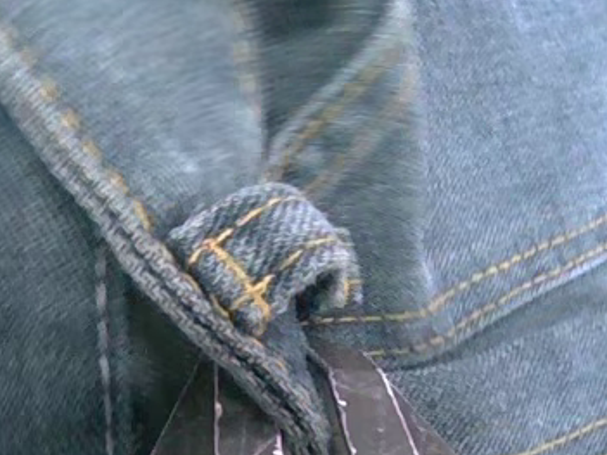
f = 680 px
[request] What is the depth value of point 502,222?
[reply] 4.9 in.
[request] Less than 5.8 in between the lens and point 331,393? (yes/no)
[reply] Yes.
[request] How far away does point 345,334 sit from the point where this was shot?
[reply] 4.0 in.
